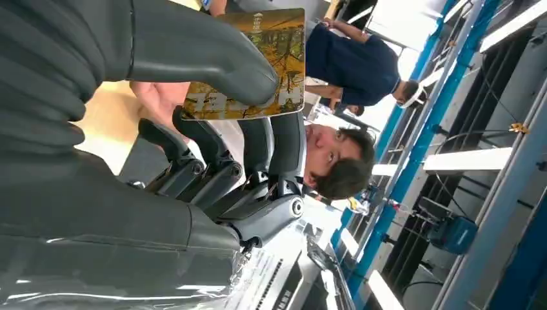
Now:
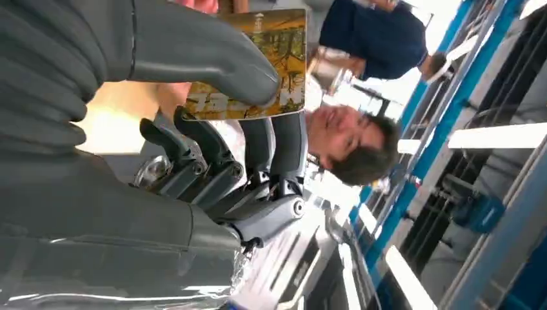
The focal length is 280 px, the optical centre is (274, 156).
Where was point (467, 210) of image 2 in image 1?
[443, 231]
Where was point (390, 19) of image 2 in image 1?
[364, 50]
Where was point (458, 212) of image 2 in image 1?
[434, 234]
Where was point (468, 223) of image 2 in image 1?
[445, 244]
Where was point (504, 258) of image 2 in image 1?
[480, 278]
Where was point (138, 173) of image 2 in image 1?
hidden
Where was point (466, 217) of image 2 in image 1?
[442, 239]
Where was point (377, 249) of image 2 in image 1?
[360, 274]
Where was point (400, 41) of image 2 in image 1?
[373, 71]
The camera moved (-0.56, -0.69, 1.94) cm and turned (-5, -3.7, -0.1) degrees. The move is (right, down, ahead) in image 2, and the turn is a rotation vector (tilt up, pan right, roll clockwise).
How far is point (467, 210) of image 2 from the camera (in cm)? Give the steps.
Match in image 1: (443, 231)
Lens distortion: small
Corrected for the turn = (443, 231) rotated by (5, 3.7, 0.1) degrees = (465, 208)
Shift in x = 465 - 467 = -2 px, too small to triangulate
Depth by eye ~ 181.0 cm
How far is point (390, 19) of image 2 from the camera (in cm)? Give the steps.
Match in image 1: (364, 50)
Lens distortion: small
Corrected for the turn = (364, 50) rotated by (5, 3.7, 0.1) degrees = (389, 18)
Shift in x = 389 - 390 = -1 px, too small to triangulate
Depth by eye ~ 171.8 cm
